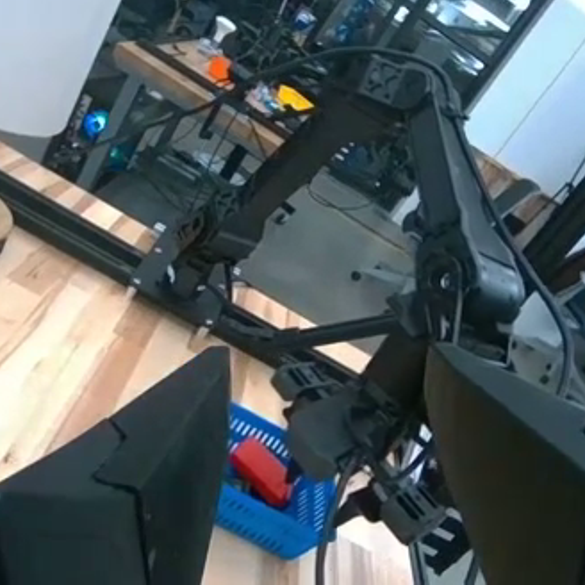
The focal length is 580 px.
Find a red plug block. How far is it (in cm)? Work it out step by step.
Location: (257, 466)
Edges: (237, 445), (290, 498)
Size in pixels = sqrt((290 - 237)**2 + (498 - 445)**2) = 75 px
Physical size ~ 7.3 cm
Distance from the camera = focal length * physical size / size in pixels = 580 * 7.3 / 75 = 56.5 cm
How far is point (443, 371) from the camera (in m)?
0.10
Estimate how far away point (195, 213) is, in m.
0.75
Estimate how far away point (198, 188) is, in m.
2.96
